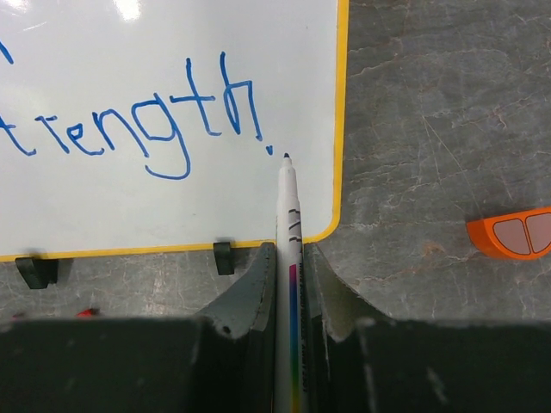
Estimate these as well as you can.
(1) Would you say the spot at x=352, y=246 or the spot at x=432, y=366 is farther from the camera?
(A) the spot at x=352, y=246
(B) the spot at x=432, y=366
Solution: (A) the spot at x=352, y=246
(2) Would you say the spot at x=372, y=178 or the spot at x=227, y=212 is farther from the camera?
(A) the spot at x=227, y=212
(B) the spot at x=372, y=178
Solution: (B) the spot at x=372, y=178
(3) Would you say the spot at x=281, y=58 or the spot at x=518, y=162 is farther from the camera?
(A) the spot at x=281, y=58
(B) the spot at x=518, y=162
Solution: (B) the spot at x=518, y=162
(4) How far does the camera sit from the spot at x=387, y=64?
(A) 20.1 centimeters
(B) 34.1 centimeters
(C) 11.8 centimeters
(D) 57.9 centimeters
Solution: (B) 34.1 centimeters
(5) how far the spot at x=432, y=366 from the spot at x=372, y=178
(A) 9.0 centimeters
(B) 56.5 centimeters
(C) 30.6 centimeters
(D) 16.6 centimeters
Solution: (C) 30.6 centimeters
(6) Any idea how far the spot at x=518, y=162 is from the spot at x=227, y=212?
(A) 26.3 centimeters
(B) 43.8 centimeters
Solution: (A) 26.3 centimeters
